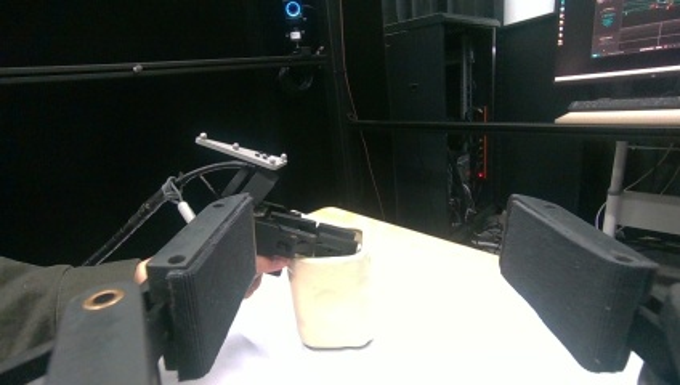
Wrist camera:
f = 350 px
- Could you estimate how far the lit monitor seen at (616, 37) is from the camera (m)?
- 1.26 metres
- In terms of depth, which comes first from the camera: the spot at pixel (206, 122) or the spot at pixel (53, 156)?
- the spot at pixel (53, 156)
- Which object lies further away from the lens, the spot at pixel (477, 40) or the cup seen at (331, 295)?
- the spot at pixel (477, 40)
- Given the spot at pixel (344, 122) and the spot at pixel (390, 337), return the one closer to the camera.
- the spot at pixel (390, 337)
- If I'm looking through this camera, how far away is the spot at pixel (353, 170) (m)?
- 1.65 metres
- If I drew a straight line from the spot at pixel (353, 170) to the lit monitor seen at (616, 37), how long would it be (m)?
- 1.12 metres
